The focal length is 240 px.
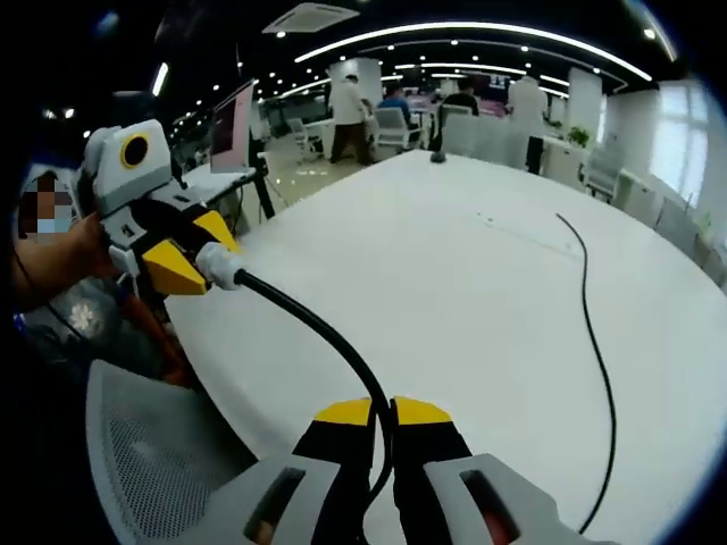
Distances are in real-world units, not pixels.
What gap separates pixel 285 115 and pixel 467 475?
638.0 cm

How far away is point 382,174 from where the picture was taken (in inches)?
30.92

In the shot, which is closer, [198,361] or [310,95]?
[198,361]

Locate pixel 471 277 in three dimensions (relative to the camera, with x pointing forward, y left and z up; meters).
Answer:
(0.368, -0.159, 0.006)

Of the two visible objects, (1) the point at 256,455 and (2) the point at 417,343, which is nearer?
(1) the point at 256,455

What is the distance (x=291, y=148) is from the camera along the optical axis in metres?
4.277

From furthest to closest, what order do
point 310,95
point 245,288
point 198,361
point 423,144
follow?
1. point 310,95
2. point 423,144
3. point 245,288
4. point 198,361

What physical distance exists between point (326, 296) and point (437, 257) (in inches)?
8.00

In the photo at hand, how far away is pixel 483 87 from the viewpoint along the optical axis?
2.058 m

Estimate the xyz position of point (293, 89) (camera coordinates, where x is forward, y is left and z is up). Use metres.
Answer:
(4.179, 1.932, 4.650)

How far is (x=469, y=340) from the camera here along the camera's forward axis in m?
0.283

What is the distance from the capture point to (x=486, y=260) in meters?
0.396

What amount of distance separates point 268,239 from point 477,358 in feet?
1.615

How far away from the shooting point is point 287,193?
280.1 cm

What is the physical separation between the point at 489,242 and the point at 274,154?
5.413 m

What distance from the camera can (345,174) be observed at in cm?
308.5

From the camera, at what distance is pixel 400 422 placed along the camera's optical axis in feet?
0.260
